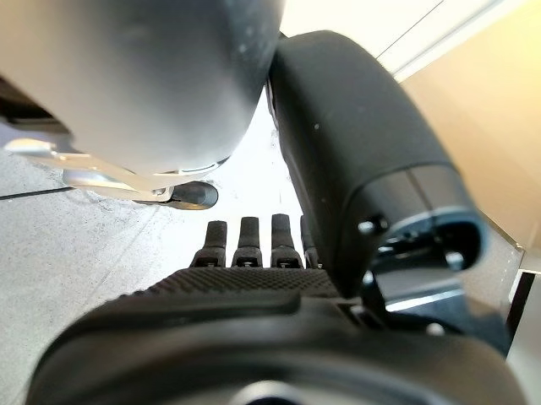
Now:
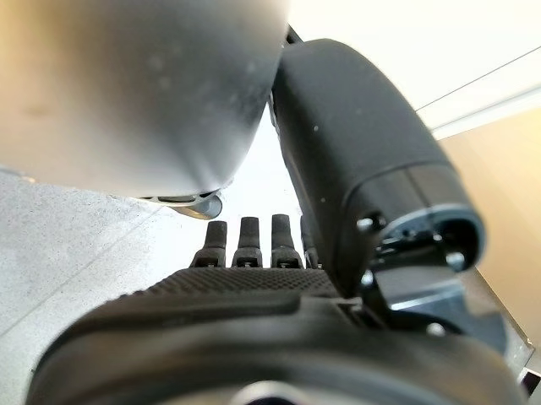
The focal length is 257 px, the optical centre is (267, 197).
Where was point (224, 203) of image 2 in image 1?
[219, 191]
